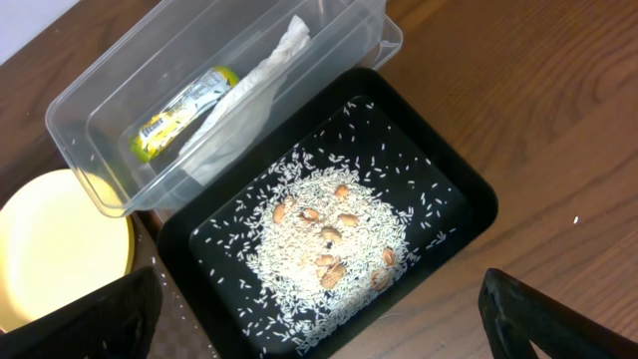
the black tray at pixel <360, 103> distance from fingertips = 274 millimetres.
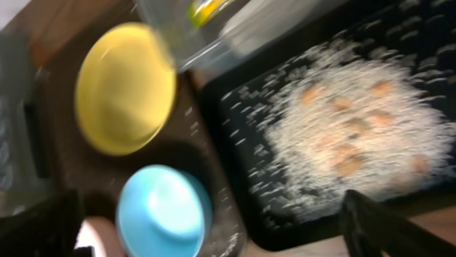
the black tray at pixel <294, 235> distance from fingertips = 230 millimetres.
